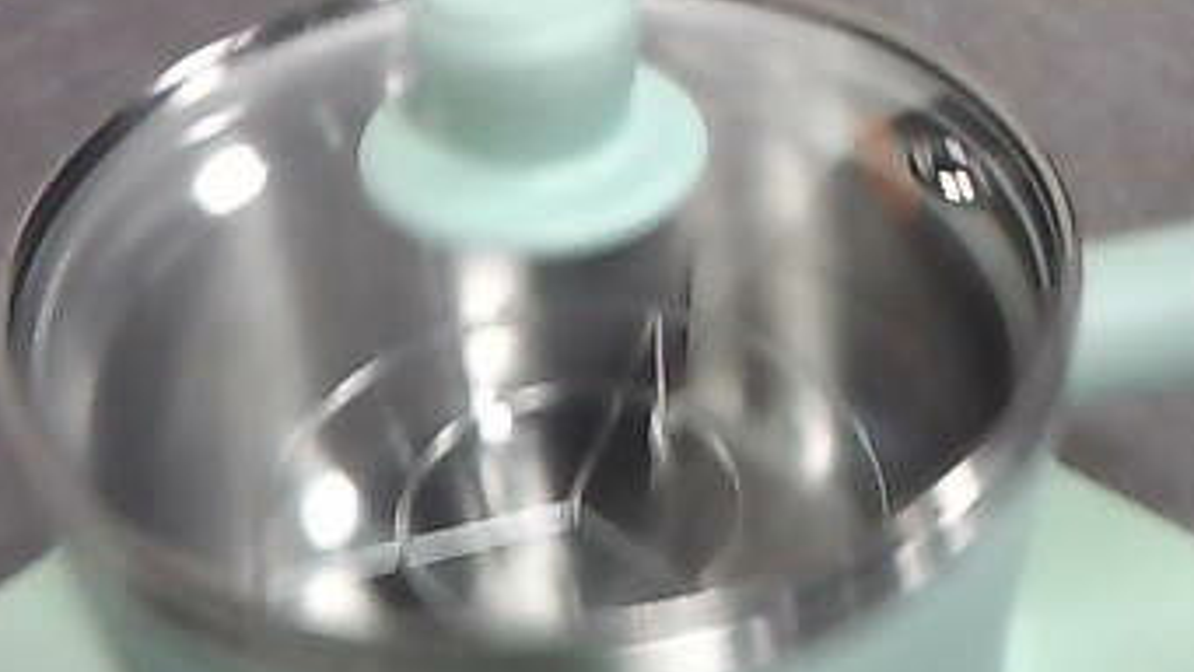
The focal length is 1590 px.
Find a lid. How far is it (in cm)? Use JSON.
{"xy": [537, 222], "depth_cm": 22.2}
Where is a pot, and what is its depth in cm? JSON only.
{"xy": [537, 365], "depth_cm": 24.6}
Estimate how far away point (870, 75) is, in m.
0.254
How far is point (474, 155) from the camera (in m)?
0.222
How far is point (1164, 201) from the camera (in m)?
0.484
